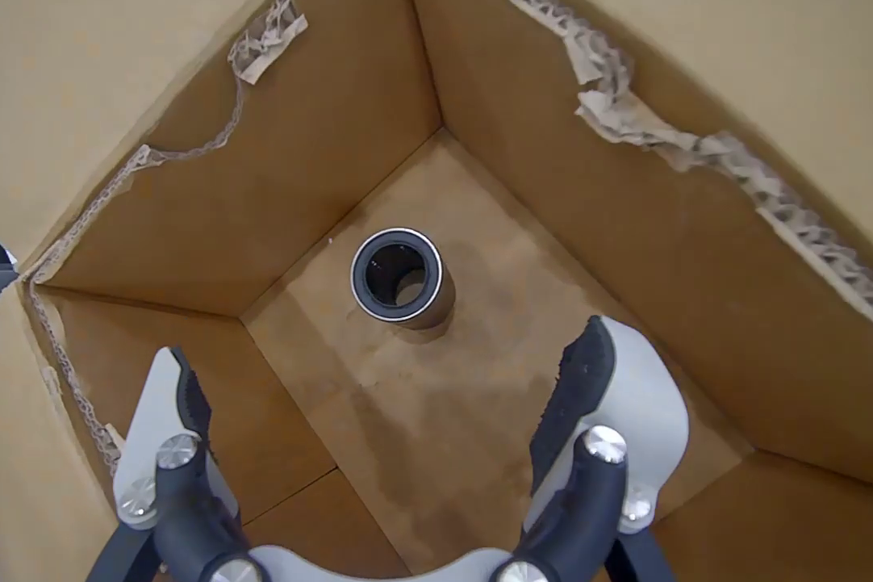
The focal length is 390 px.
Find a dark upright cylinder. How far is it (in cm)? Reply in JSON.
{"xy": [401, 283], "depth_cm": 25.3}
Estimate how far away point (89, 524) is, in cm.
14.2
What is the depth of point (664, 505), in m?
0.217
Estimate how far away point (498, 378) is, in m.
0.253
